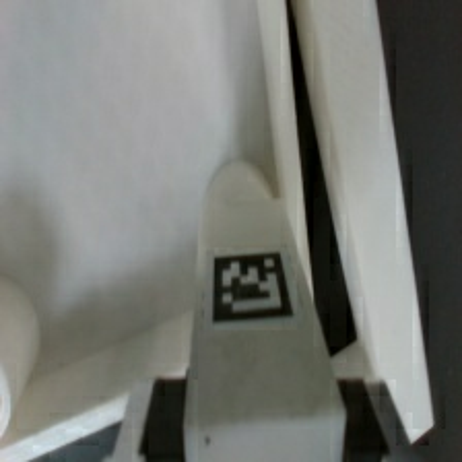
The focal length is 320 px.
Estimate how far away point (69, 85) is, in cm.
13.6
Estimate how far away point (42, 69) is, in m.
0.133
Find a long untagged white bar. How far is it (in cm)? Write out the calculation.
Location: (341, 42)
Endpoints: (335, 223), (402, 213)
Size in the image = √((402 - 335)² + (223 - 213)²) = 68 px
Physical size ≈ 2.5 cm
Depth = focal length · physical size / size in the image = 320 · 2.5 / 68 = 11.8 cm
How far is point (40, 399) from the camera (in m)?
0.136
